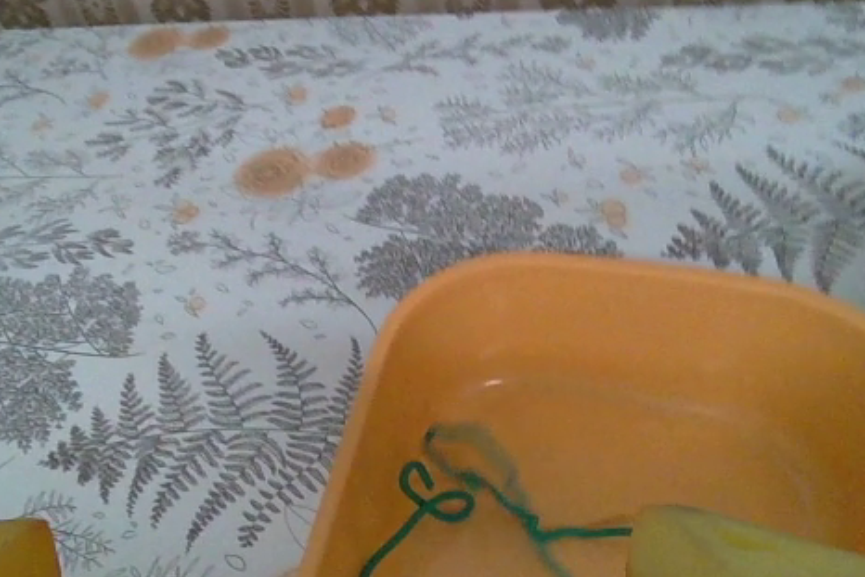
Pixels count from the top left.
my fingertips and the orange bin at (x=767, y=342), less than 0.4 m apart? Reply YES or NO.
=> YES
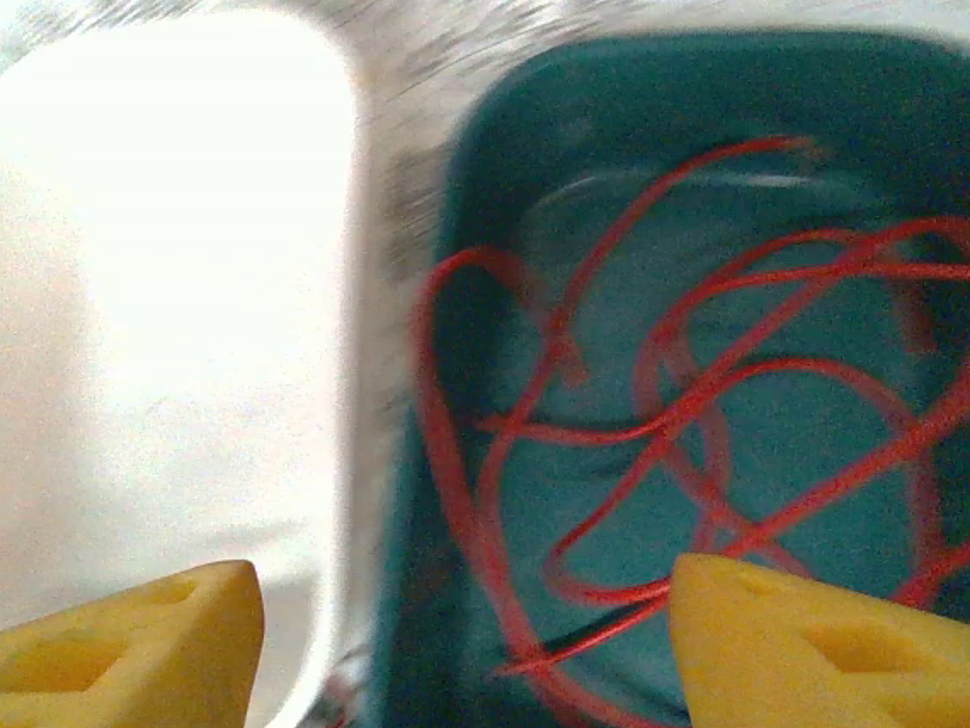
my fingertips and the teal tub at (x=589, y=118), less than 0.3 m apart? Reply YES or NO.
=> YES
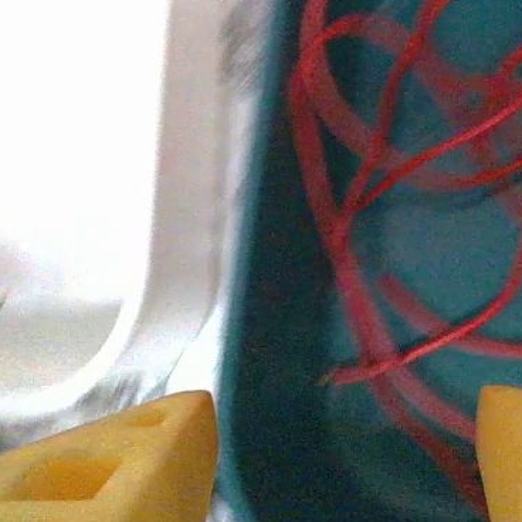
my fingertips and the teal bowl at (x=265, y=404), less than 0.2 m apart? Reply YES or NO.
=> YES
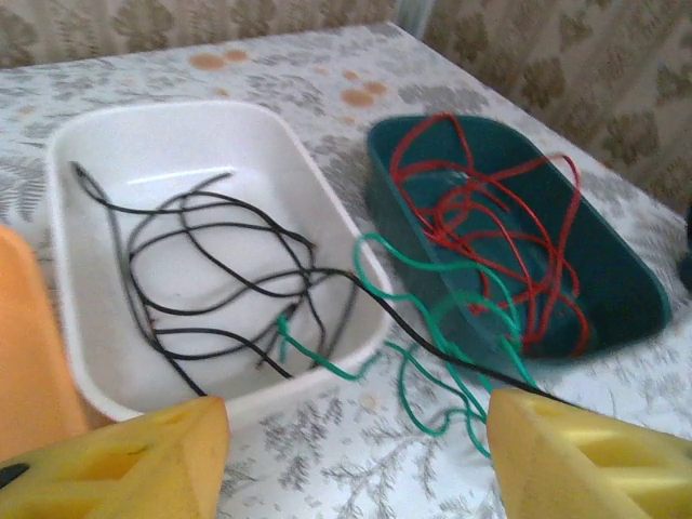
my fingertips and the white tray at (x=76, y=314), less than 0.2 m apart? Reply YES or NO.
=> YES
